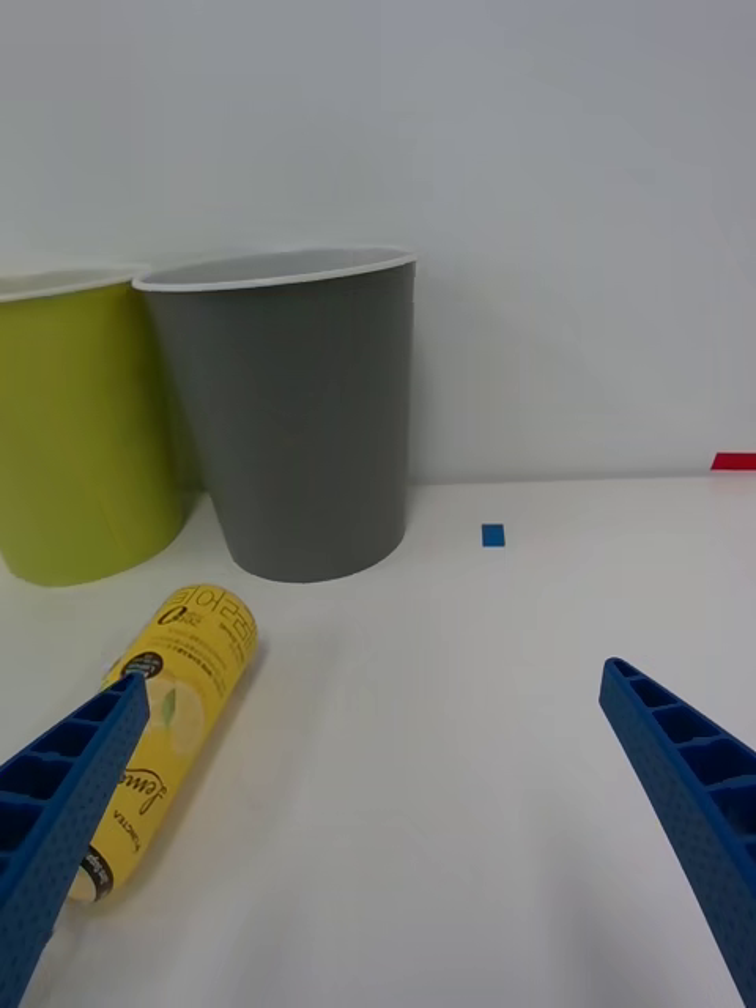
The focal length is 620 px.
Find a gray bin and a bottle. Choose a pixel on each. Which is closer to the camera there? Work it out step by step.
Gray bin: at (298, 400), depth ≈ 40.5 cm
Bottle: at (189, 659), depth ≈ 33.0 cm
Compare the depths: 33.0 < 40.5
Closer: bottle
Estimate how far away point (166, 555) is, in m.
0.544
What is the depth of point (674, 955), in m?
0.239
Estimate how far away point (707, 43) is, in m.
0.452
